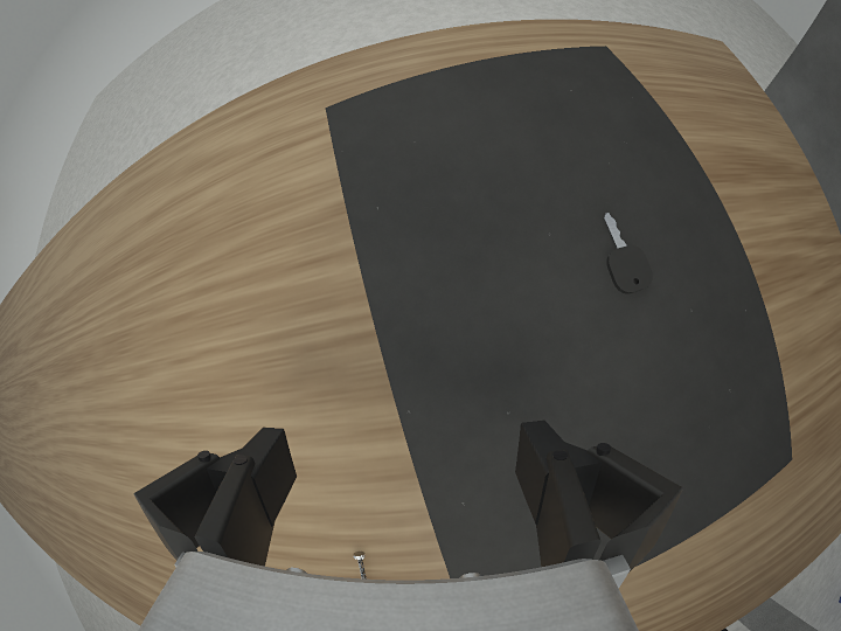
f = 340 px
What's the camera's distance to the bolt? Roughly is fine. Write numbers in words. One hundred sixty millimetres
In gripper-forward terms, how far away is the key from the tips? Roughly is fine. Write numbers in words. Seventy-three millimetres
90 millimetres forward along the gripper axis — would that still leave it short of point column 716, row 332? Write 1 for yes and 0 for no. 0
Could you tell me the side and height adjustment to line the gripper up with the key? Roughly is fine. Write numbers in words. Right by one hundred twenty-eight millimetres / up by sixty-eight millimetres
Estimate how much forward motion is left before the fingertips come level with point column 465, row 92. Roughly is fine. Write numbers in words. One hundred forty-seven millimetres
